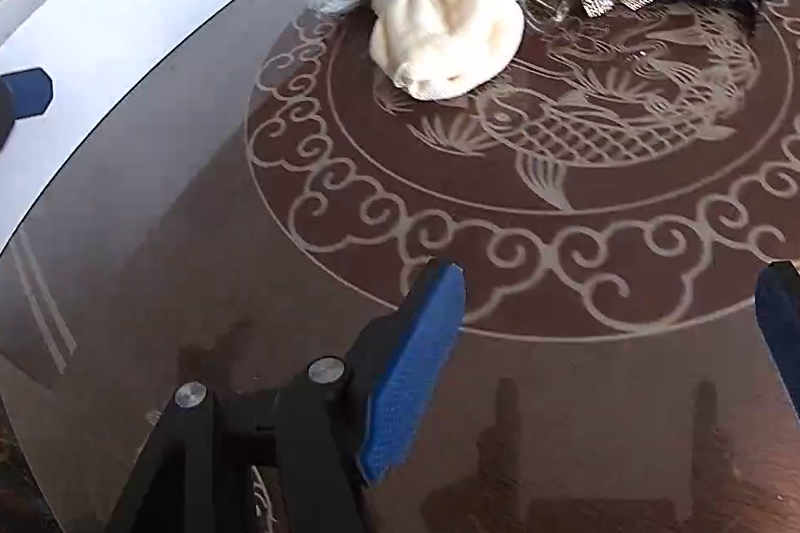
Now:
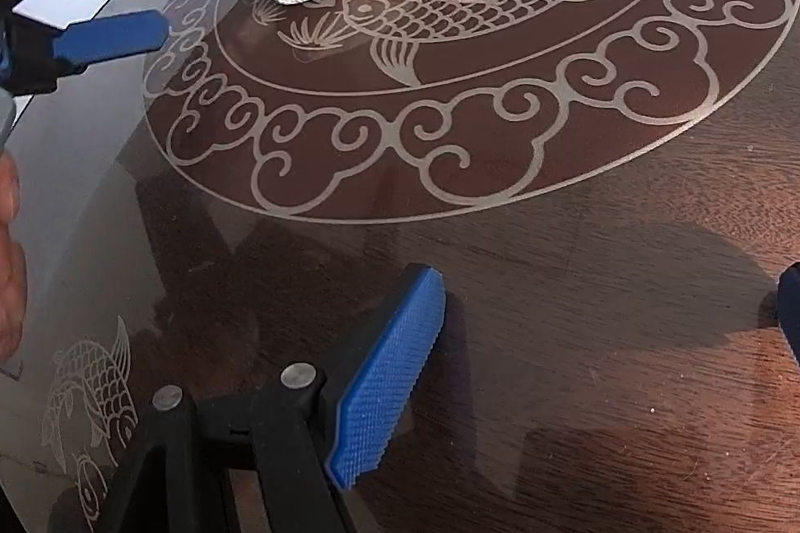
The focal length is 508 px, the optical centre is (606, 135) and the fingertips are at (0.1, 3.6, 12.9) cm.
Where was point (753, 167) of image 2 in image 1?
out of view
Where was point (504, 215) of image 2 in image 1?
[661, 341]
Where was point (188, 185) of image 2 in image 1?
[322, 273]
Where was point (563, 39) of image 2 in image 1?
[700, 178]
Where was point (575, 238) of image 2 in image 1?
[721, 361]
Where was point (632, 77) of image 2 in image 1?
[761, 221]
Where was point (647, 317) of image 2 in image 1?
[778, 427]
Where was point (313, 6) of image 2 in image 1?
[445, 104]
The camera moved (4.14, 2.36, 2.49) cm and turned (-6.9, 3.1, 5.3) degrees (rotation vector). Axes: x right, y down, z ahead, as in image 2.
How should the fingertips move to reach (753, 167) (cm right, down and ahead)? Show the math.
Same point in image 1: out of view, so can't triangulate
Depth ≈ 14.0 cm
Right of the camera = (x − centre x) × depth ÷ focal length = (753 − 606) × 14.0 ÷ 508 = 4.1 cm
Down from the camera = (y − centre y) × depth ÷ focal length = (167 − 135) × 14.0 ÷ 508 = 0.9 cm
Offset = (right, down, depth) − fingertips = (4.1, 0.9, 14.0) − (0.1, 3.6, 12.9) = (4.0, -2.7, 1.1) cm
Between the fingers? no
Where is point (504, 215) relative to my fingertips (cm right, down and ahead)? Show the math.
Same point in image 1: (661, 341)
Lens distortion: small
Without the rotation = (661, 341) rotated by (6.9, -3.1, -5.3) degrees = (647, 268)
Shift in x = 647 − 504 = 143 px
Pixels from centre = 647 − 606 = 41 px
Depth = (focal length × move right − pixels from centre × move ahead) ÷ shift = (508 × 4.14 − 41 × 2.49) ÷ 143 = (2103.12 − 102.09) ÷ 143 = 2001.03 ÷ 143 = 14.0 cm
Right of the camera = (x − centre x) × depth ÷ focal length = (504 − 606) × 14.0 ÷ 508 = -2.8 cm
Down from the camera = (y − centre y) × depth ÷ focal length = (215 − 135) × 14.0 ÷ 508 = 2.2 cm
Offset = (right, down, depth) − fingertips = (-2.8, 2.2, 14.0) − (0.1, 3.6, 12.9) = (-2.9, -1.4, 1.1) cm
Between the fingers? maybe
